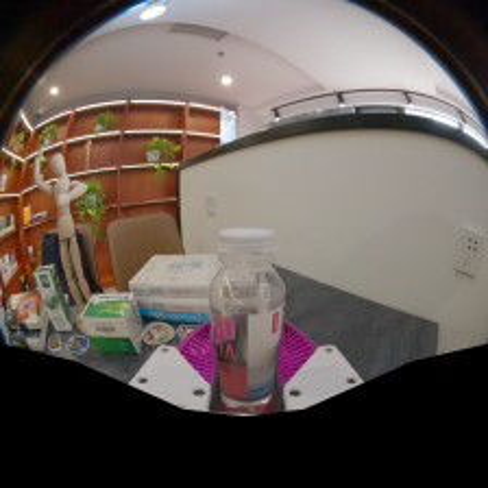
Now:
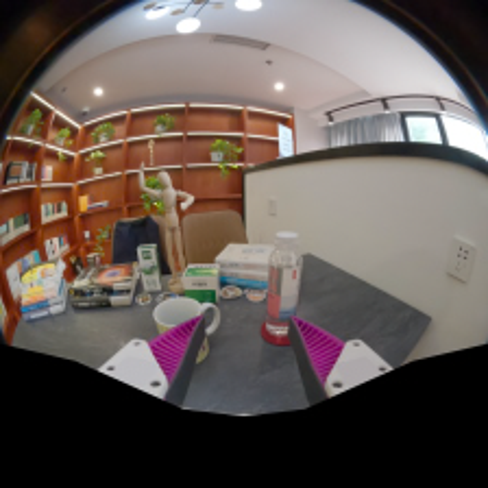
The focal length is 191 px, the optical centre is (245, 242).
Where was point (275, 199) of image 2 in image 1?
[215, 195]
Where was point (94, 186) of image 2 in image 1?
[36, 195]
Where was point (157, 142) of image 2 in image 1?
[95, 143]
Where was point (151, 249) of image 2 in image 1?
[47, 272]
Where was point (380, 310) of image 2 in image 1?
[380, 331]
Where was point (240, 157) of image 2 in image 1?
[178, 157]
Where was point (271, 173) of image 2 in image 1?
[209, 164]
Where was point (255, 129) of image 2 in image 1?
[196, 126]
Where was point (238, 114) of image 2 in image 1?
[179, 110]
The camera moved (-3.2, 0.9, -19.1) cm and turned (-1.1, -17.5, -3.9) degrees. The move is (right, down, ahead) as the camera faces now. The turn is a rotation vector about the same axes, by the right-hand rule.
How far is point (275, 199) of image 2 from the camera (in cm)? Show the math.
In image 1: (215, 195)
Lens distortion: small
Corrected for the turn = (215, 195) rotated by (1.1, 17.5, 3.9) degrees = (277, 191)
Parallax in y = 191 − 199 = -8 px, too small to triangulate
Depth ≈ 101.5 cm
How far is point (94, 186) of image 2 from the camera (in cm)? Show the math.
In image 1: (36, 195)
Lens distortion: too large to triangulate
Depth ≈ 201.0 cm
